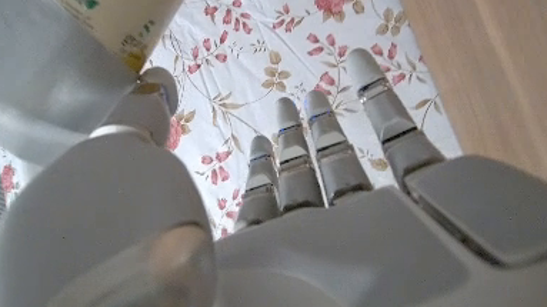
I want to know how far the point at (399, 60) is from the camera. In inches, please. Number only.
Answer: 20.8
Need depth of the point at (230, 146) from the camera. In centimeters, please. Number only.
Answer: 55.6
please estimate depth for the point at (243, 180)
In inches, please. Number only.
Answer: 21.7
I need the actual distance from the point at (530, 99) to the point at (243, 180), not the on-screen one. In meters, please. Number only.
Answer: 0.373
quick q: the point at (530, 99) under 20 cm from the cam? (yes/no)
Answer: no
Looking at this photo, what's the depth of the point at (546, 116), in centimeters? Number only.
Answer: 32.7
